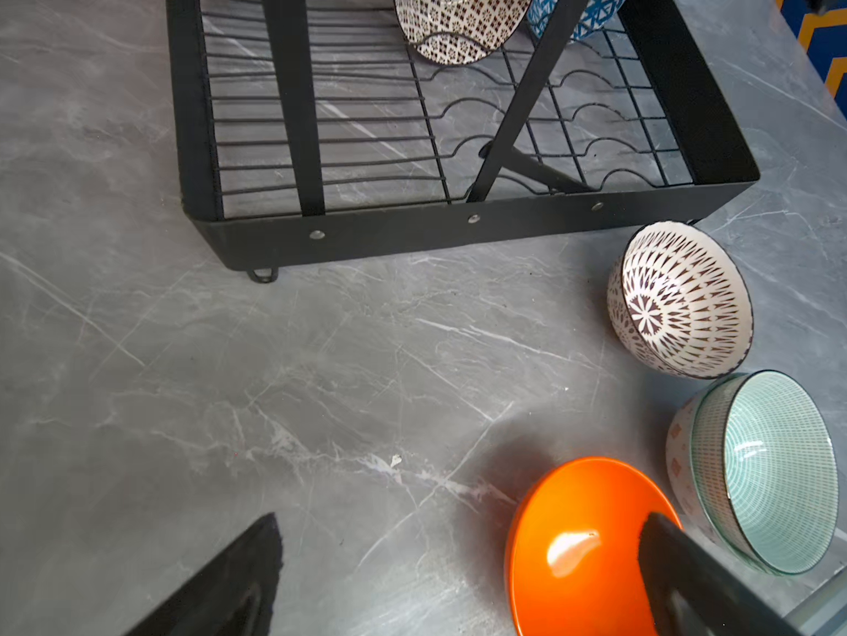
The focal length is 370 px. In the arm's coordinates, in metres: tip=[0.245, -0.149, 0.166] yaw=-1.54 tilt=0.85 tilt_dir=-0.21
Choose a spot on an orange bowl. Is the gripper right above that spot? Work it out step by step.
Orange bowl: pixel (577, 561)
Where the gripper would land: (395, 496)
Error right in the image ≈ 0.120 m
Error up in the image ≈ -0.039 m
Image right, in the arm's axes = (cos(yaw), sin(yaw)) = (cos(-1.54), sin(-1.54)) = (0.031, -1.000)
Image up, in the arm's axes = (-sin(yaw), cos(yaw)) = (1.000, 0.031)
Move = error right × image right + error up × image up = 0.120 × (0.031, -1.000) + (-0.039) × (1.000, 0.031) = (-0.035, -0.121) m
Goal = tip + move = (0.245, -0.149) + (-0.035, -0.121) = (0.210, -0.270) m
Length of the move = √((-0.035)² + (-0.121)²) = 0.126 m
Lined up (within 0.02 m)? 0.126 ≥ 0.02, so no
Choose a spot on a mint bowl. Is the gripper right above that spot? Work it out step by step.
Mint bowl: pixel (766, 469)
Where the gripper would land: (395, 496)
Error right in the image ≈ 0.272 m
Error up in the image ≈ 0.014 m
Image right, in the arm's axes = (cos(yaw), sin(yaw)) = (cos(-1.54), sin(-1.54)) = (0.031, -1.000)
Image up, in the arm's axes = (-sin(yaw), cos(yaw)) = (1.000, 0.031)
Move = error right × image right + error up × image up = 0.272 × (0.031, -1.000) + 0.014 × (1.000, 0.031) = (0.022, -0.272) m
Goal = tip + move = (0.245, -0.149) + (0.022, -0.272) = (0.267, -0.421) m
Length of the move = √(0.022² + (-0.272)²) = 0.273 m
Lined up (within 0.02 m)? 0.273 ≥ 0.02, so no
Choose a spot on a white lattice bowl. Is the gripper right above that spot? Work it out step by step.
White lattice bowl: pixel (680, 301)
Where the gripper would land: (395, 496)
Error right in the image ≈ 0.230 m
Error up in the image ≈ 0.140 m
Image right, in the arm's axes = (cos(yaw), sin(yaw)) = (cos(-1.54), sin(-1.54)) = (0.031, -1.000)
Image up, in the arm's axes = (-sin(yaw), cos(yaw)) = (1.000, 0.031)
Move = error right × image right + error up × image up = 0.230 × (0.031, -1.000) + 0.140 × (1.000, 0.031) = (0.147, -0.226) m
Goal = tip + move = (0.245, -0.149) + (0.147, -0.226) = (0.392, -0.375) m
Length of the move = √(0.147² + (-0.226)²) = 0.270 m
Lined up (within 0.02 m)? 0.270 ≥ 0.02, so no
